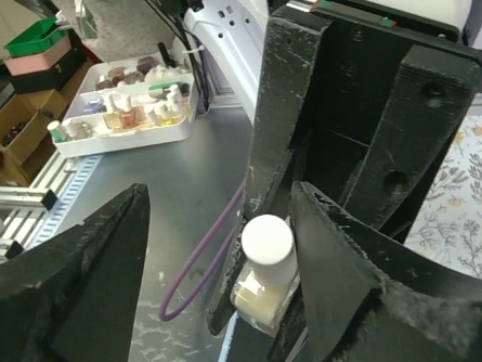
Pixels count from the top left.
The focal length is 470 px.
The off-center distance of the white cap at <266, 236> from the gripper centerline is 14 millimeters to the right.
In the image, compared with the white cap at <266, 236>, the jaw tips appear higher.
